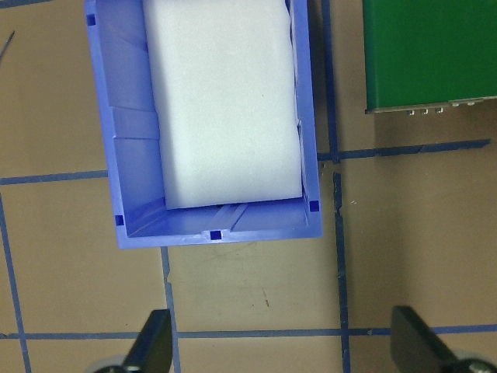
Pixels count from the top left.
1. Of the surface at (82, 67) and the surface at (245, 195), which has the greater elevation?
The surface at (245, 195)
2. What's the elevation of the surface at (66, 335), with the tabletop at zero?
Roughly 0 mm
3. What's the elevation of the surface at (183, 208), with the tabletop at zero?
Roughly 36 mm
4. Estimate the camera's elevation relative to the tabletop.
Roughly 465 mm
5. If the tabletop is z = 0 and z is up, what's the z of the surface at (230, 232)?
Roughly 142 mm
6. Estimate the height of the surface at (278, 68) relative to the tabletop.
Roughly 31 mm
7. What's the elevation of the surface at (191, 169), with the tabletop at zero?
Roughly 34 mm
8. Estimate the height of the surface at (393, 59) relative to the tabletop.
Roughly 70 mm
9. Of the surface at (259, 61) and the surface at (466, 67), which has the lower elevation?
The surface at (259, 61)
